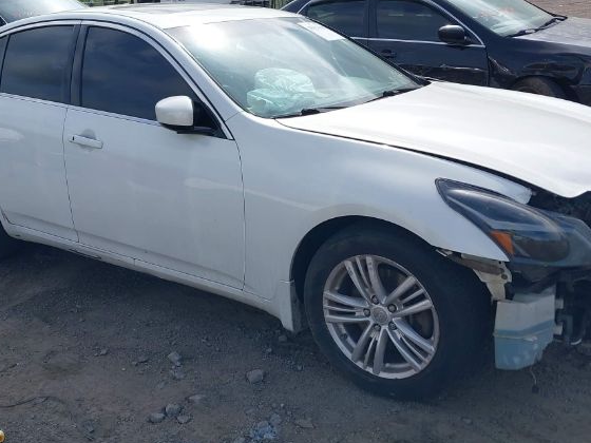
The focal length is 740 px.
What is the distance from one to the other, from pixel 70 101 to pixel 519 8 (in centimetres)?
540

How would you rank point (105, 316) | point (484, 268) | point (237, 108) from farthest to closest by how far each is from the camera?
point (105, 316), point (237, 108), point (484, 268)

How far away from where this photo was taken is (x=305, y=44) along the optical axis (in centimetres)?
439

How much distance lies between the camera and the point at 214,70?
12.6ft

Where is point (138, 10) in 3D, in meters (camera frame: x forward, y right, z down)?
(4.52, -0.96, -1.30)

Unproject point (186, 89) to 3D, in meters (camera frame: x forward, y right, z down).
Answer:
(3.83, -0.57, -0.69)

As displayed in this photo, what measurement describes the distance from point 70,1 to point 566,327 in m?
10.9

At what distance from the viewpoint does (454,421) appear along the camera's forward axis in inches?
127

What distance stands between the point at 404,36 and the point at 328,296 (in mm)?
4689

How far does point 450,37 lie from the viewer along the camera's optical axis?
22.8 ft

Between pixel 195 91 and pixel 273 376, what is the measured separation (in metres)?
1.48

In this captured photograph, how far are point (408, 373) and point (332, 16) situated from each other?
5385mm

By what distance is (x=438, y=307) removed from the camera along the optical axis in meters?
3.07

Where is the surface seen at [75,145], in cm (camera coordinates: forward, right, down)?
(419, -125, -43)

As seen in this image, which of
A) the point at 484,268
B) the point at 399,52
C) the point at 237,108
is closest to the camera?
the point at 484,268

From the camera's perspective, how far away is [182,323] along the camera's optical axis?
4281 mm

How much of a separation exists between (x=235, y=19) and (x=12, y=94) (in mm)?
1533

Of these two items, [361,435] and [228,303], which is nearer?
[361,435]

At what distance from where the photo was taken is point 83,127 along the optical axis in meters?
4.18

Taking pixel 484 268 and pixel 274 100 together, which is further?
pixel 274 100

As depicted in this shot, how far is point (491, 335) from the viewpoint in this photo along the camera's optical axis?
3.17 metres

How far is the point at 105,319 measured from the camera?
4.41 metres

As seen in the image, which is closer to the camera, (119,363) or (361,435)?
(361,435)
